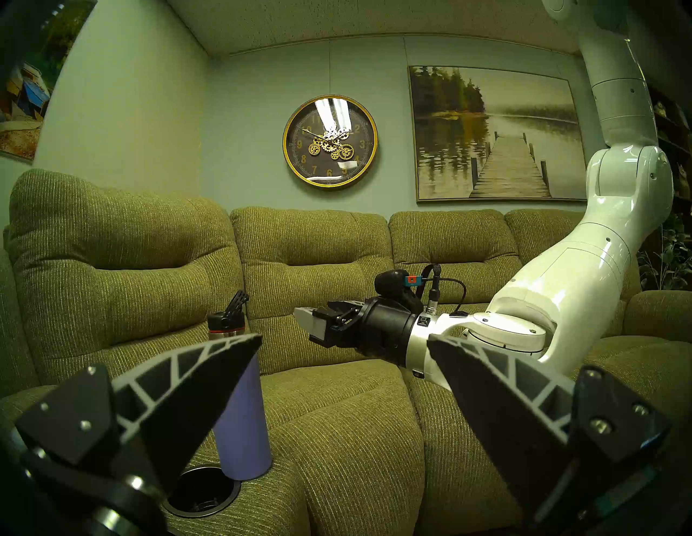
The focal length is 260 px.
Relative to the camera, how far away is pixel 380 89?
5.245 ft

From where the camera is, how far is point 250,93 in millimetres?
1698

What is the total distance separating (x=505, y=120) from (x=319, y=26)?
1.374 meters

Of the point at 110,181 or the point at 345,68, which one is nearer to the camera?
the point at 110,181

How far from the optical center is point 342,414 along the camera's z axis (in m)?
0.580

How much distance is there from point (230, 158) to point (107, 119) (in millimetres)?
834

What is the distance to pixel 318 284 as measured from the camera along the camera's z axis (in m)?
1.060

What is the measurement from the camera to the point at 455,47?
1528 millimetres

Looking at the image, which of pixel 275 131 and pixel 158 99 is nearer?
pixel 158 99

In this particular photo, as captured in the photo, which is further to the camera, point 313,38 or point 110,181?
point 313,38

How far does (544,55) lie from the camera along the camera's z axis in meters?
1.449

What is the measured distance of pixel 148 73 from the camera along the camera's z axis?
1138 mm

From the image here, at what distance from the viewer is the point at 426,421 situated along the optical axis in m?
0.593

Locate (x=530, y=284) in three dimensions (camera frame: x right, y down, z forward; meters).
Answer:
(0.192, 0.019, 0.253)

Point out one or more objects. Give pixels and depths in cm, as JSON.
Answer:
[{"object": "flask", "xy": [243, 424], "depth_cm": 32.1}]

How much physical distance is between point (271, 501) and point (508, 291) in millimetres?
381

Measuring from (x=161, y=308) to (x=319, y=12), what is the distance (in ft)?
6.427

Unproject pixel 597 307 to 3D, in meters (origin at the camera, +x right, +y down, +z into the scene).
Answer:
(0.252, 0.041, 0.220)
